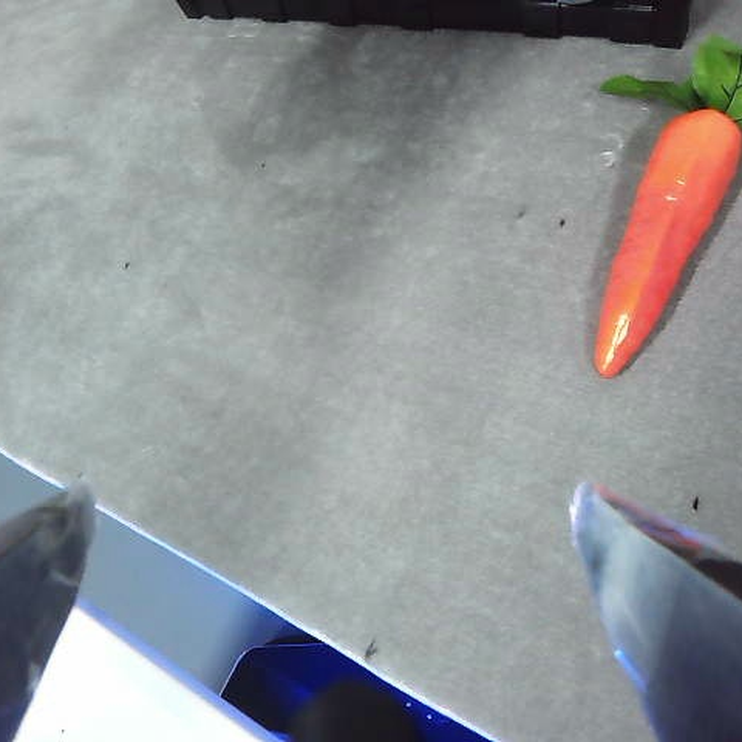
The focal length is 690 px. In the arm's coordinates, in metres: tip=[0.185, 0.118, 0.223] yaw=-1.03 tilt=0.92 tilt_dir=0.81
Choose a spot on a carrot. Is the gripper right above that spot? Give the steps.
Carrot: pixel (693, 163)
Where the gripper would land: (494, 647)
Gap right in the image ~ 0.121 m
Gap up in the image ~ 0.206 m
Image right, in the arm's axes = (cos(yaw), sin(yaw)) = (cos(-1.03), sin(-1.03)) = (0.515, -0.857)
Image up, in the arm's axes = (-sin(yaw), cos(yaw)) = (0.857, 0.515)
Move = gap right * image right + gap up * image up = 0.121 * (0.515, -0.857) + 0.206 * (0.857, 0.515) = (0.239, 0.002) m
Target = tip + move = (0.185, 0.118) + (0.239, 0.002) = (0.424, 0.120) m
Distance to move = sqrt(0.239**2 + 0.002**2) = 0.239 m
Lined up (within 0.02 m)? 0.239 >= 0.02, so no
